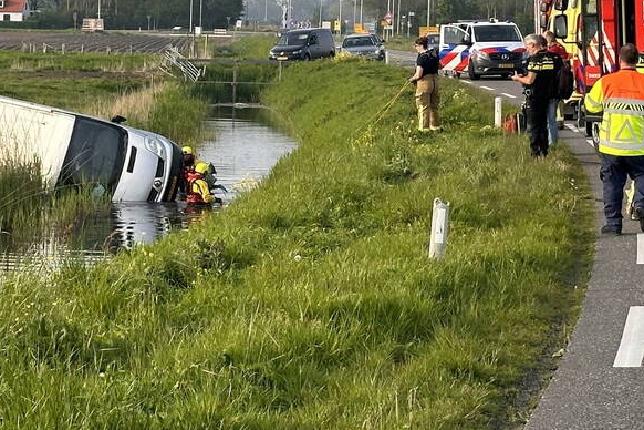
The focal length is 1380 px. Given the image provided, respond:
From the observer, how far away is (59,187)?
2069cm

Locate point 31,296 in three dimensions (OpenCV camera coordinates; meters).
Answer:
(-2.05, 0.58, 9.72)

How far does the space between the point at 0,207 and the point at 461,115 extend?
1023 cm

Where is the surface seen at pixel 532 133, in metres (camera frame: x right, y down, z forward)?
(2.72, -1.05, 17.90)

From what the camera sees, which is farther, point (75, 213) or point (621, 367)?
point (75, 213)

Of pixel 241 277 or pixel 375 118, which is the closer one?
pixel 241 277

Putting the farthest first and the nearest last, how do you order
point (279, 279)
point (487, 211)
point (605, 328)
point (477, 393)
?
point (487, 211)
point (279, 279)
point (605, 328)
point (477, 393)

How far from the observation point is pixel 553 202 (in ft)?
46.2

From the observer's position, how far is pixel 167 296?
986 cm

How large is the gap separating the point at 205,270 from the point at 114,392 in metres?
4.31

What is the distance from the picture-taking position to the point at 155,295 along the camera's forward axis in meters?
9.70

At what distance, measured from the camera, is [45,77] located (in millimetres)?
49399

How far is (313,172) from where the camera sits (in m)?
18.0

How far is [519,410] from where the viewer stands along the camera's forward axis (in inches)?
269

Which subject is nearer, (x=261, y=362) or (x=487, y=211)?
(x=261, y=362)

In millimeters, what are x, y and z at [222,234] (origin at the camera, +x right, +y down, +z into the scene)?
(-912, 178, 12708)

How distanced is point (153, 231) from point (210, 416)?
12435mm

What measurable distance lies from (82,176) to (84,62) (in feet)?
132

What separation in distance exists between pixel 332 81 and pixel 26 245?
27685mm

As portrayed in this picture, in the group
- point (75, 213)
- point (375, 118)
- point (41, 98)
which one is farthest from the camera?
point (41, 98)

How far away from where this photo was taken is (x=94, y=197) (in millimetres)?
20703

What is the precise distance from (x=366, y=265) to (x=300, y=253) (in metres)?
1.53

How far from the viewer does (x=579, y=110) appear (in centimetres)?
1988
